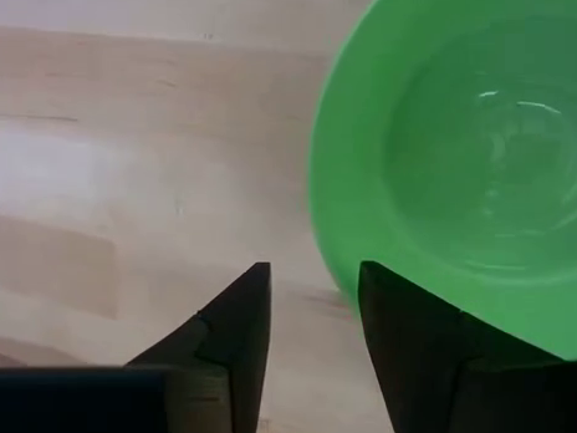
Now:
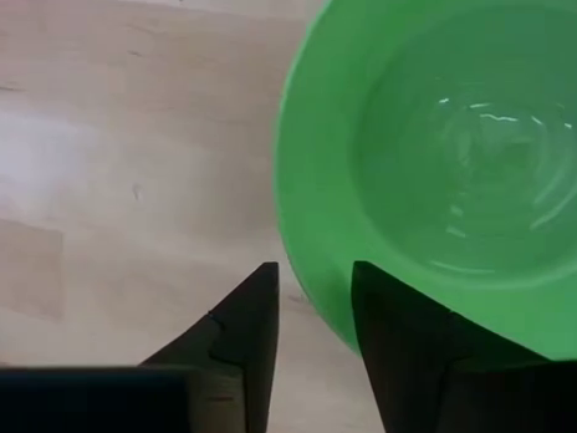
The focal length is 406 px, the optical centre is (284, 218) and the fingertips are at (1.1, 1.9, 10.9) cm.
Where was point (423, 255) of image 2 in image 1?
[451, 253]
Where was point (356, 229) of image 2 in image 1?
[386, 229]
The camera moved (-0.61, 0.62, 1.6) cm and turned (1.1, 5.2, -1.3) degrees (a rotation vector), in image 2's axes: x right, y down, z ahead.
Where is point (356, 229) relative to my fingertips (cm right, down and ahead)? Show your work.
Same point in image 1: (386, 229)
Lens distortion: small
Corrected for the turn = (386, 229) rotated by (-1.1, -5.2, 1.3) degrees = (347, 238)
Disparity in x = 347 − 356 = -9 px, too small to triangulate
Estimated depth ≈ 12.6 cm
Right of the camera = (x − centre x) × depth / focal length = (356 − 284) × 12.6 / 406 = 2.2 cm
Down from the camera = (y − centre y) × depth / focal length = (229 − 218) × 12.6 / 406 = 0.3 cm
From the fingertips = (right, down, depth) − fingertips = (2.2, 0.3, 12.6) − (1.1, 1.9, 10.9) = (1.1, -1.6, 1.7) cm
Would closing now pinch that exact spot? no
